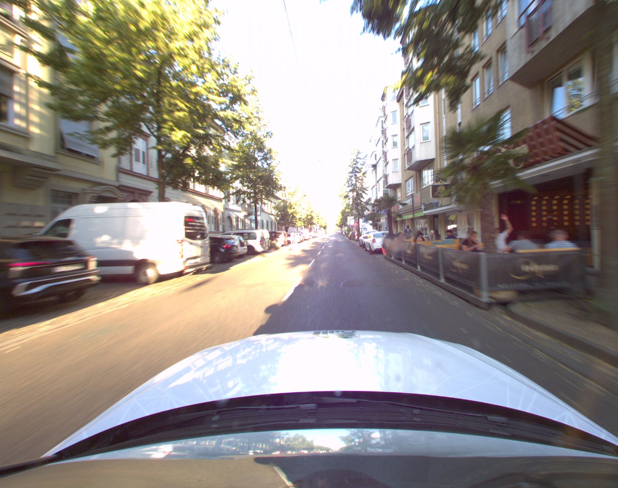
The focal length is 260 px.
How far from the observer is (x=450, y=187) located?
5419 millimetres

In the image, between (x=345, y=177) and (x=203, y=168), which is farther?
(x=345, y=177)

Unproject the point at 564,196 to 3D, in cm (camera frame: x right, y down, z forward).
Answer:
(1154, -212, 1094)

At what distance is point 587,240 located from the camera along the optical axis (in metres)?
7.60

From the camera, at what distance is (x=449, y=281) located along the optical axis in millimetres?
6492

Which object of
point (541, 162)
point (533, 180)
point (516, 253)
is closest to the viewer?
point (516, 253)

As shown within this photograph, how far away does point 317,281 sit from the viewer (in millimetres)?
8257

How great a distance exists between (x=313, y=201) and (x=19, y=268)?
160 feet

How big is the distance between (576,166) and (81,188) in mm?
19686

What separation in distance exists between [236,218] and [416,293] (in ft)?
98.2

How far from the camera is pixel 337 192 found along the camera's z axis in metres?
41.1

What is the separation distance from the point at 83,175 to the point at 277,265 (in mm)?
10350

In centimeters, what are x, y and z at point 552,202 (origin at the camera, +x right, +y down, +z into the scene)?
(1109, -186, 1105)

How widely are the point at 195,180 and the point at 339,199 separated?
27133 millimetres

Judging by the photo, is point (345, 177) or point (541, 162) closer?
point (541, 162)

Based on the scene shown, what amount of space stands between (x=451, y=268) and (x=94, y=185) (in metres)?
16.9

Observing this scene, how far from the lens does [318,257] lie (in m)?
15.6

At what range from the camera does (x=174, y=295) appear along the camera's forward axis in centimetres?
734

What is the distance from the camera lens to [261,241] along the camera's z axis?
64.2ft

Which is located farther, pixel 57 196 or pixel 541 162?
pixel 57 196

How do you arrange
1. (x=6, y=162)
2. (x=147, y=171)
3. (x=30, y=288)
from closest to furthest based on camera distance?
(x=30, y=288) → (x=6, y=162) → (x=147, y=171)

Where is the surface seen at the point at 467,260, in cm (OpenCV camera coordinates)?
(331, 35, 529)

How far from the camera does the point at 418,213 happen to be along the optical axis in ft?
65.5
